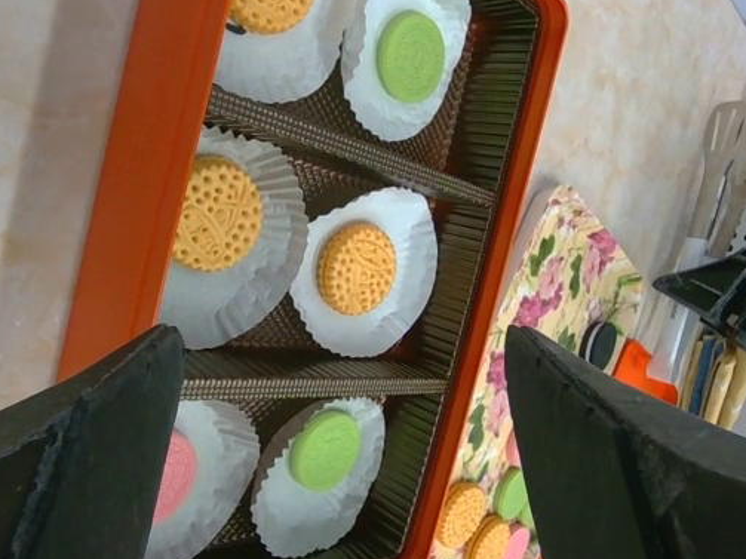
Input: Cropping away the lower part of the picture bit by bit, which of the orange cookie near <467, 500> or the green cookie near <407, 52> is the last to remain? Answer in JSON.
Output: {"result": "the green cookie"}
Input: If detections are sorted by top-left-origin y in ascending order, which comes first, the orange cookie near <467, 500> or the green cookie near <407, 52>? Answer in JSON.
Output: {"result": "the green cookie"}
